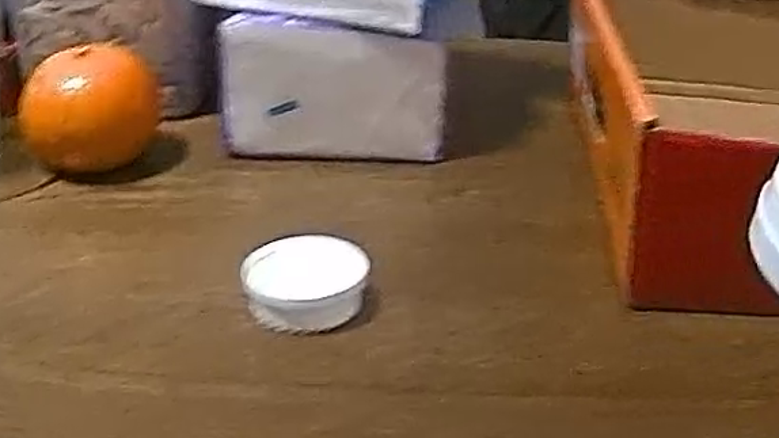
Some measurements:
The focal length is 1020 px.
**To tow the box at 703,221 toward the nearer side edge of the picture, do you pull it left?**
No.

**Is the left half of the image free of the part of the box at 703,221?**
Yes.

